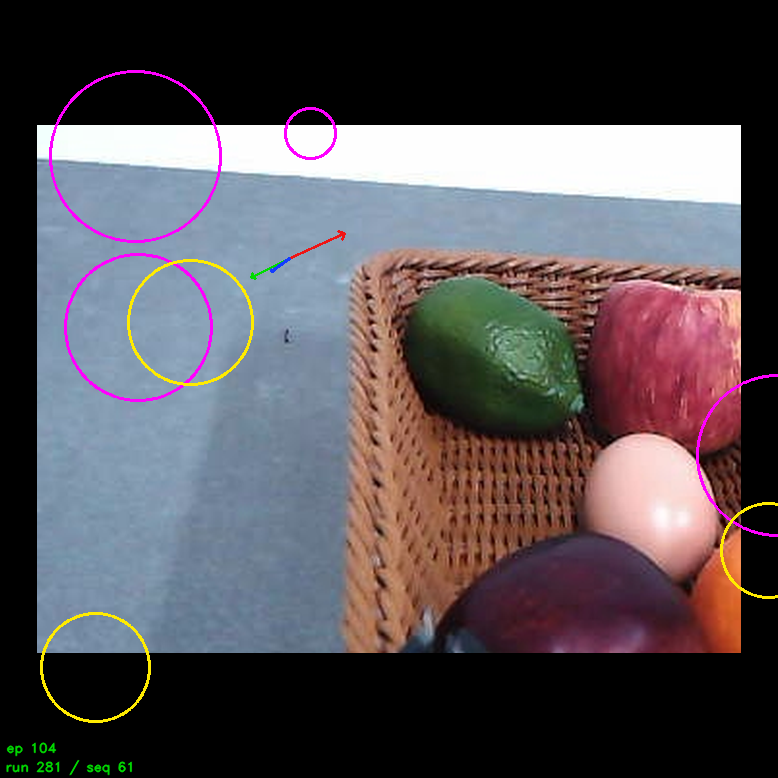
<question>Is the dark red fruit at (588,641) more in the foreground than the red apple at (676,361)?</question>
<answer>yes</answer>
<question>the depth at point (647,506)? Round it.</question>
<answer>I'd say 28 cm.</answer>
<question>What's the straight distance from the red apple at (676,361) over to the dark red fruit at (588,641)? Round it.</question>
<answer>16 cm or so.</answer>
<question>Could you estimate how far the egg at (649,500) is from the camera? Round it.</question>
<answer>Roughly 28 cm.</answer>
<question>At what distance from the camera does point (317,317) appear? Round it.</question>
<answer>That's 49 cm.</answer>
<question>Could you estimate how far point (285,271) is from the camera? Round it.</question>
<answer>54 cm.</answer>
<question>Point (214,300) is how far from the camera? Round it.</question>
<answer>50 cm or so.</answer>
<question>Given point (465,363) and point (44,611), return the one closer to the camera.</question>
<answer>Point (44,611) is in front.</answer>
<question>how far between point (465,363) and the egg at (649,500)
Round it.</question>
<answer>~10 cm</answer>
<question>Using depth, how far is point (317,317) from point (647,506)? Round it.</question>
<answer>Estimated: 26 cm.</answer>
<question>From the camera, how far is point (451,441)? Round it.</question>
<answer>It's about 37 cm away.</answer>
